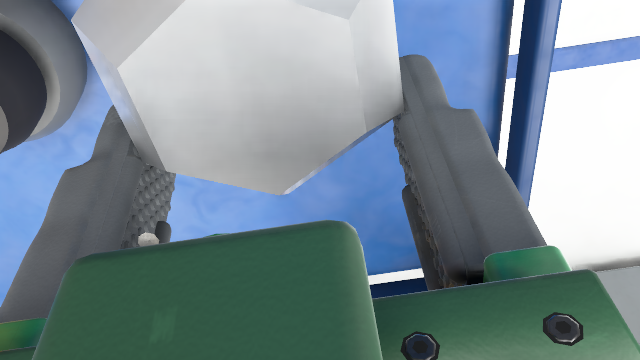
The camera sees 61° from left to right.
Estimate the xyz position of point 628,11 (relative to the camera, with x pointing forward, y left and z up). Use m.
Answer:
(1.358, -0.768, 0.419)

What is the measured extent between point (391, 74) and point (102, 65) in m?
0.06

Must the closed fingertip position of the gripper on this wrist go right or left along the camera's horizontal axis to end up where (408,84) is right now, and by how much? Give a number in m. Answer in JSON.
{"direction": "right", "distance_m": 0.034}

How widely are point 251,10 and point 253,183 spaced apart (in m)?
0.04

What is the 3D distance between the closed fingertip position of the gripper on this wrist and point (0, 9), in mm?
285

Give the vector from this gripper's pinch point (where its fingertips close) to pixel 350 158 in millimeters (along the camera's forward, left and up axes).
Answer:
(329, -40, 2)

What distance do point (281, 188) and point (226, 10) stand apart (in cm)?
4.4

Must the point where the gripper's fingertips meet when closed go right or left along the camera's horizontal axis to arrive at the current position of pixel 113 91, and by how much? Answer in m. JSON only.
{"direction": "left", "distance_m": 0.032}

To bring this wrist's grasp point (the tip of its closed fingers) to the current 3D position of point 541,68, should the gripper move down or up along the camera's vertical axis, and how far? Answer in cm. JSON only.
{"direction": "up", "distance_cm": 6.4}

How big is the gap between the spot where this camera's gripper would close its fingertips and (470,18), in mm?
300

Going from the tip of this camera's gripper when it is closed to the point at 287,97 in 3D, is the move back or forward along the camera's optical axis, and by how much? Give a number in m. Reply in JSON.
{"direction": "back", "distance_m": 0.046}

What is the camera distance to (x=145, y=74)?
0.346 feet

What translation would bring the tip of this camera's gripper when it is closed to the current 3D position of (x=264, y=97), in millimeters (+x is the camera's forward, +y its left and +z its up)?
(-46, -1, -1)

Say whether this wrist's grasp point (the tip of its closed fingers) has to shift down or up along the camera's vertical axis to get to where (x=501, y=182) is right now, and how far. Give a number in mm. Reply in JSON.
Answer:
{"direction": "down", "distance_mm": 18}

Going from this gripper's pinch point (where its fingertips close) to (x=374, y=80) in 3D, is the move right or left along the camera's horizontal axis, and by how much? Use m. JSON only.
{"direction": "right", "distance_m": 0.024}

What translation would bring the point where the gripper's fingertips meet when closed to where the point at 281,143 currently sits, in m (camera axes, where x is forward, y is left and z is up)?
(-0.038, -0.004, -0.010)

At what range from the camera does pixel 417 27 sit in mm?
411

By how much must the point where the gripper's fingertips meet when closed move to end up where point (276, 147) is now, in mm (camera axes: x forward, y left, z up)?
(-38, -3, -11)

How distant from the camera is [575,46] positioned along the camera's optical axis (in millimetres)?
1403

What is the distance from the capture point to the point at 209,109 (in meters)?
0.11
